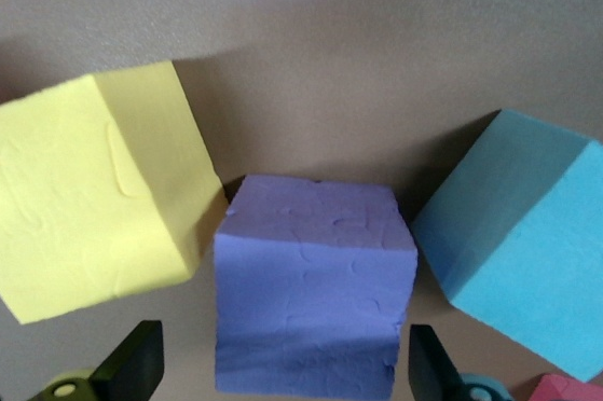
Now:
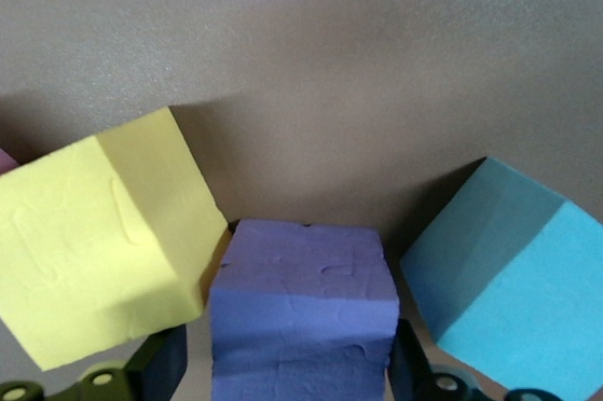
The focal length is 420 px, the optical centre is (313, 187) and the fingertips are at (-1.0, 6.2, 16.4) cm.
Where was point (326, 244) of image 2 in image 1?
[337, 198]
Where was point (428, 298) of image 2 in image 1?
[443, 255]
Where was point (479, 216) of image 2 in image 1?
[496, 166]
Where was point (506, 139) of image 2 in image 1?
[524, 88]
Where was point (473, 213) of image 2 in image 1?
[489, 164]
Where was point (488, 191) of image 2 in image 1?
[505, 140]
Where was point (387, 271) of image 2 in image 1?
[403, 223]
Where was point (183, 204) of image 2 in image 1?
[180, 160]
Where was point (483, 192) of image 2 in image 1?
[500, 142]
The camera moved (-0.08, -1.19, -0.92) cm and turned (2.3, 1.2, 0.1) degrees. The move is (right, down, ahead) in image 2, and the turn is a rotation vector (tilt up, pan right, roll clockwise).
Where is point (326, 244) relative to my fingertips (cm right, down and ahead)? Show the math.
Same point in image 1: (337, 198)
Lens distortion: small
Without the rotation = (337, 198) rotated by (-2.3, -1.2, -0.1) degrees = (328, 215)
Disparity in y = 215 − 244 = -29 px
Pixels from centre = 215 − 187 = 28 px
Depth = (focal length × move down − pixels from centre × move ahead) / disparity = (420 × (-1.19) − 28 × (-0.92)) / (-29) = (-499.8 − (-25.76)) / (-29) = -474.04 / (-29) = 16.3 cm
Right of the camera = (x − centre x) × depth / focal length = (326 − 313) × 16.3 / 420 = 0.5 cm
Down from the camera = (y − centre y) × depth / focal length = (244 − 187) × 16.3 / 420 = 2.2 cm
From the fingertips = (right, down, depth) − fingertips = (0.5, 2.2, 16.3) − (-1.0, 6.2, 16.4) = (1.5, -4.0, -0.1) cm
Between the fingers? no
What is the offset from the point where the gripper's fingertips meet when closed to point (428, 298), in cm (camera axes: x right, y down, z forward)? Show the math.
Same point in image 1: (443, 255)
Lens distortion: small
Without the rotation = (443, 255) rotated by (-2.3, -1.2, -0.1) degrees = (434, 272)
Disparity in y = 272 − 298 = -26 px
Pixels from centre = 272 − 187 = 85 px
Depth = (focal length × move down − pixels from centre × move ahead) / disparity = (420 × (-1.19) − 85 × (-0.92)) / (-26) = (-499.8 − (-78.2)) / (-26) = -421.6 / (-26) = 16.2 cm
Right of the camera = (x − centre x) × depth / focal length = (428 − 313) × 16.2 / 420 = 4.4 cm
Down from the camera = (y − centre y) × depth / focal length = (298 − 187) × 16.2 / 420 = 4.3 cm
From the fingertips = (right, down, depth) − fingertips = (4.4, 4.3, 16.2) − (-1.0, 6.2, 16.4) = (5.4, -1.9, -0.2) cm
Between the fingers? no
